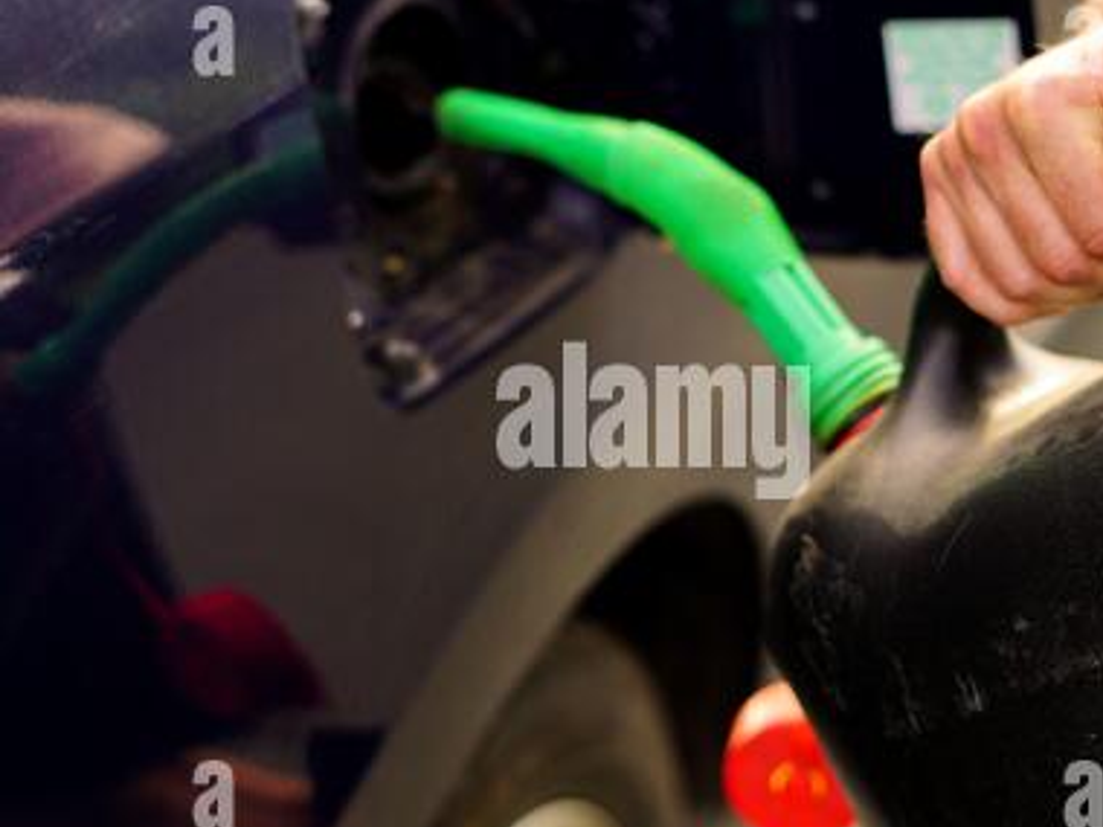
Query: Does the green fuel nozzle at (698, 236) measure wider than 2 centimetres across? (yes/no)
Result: yes
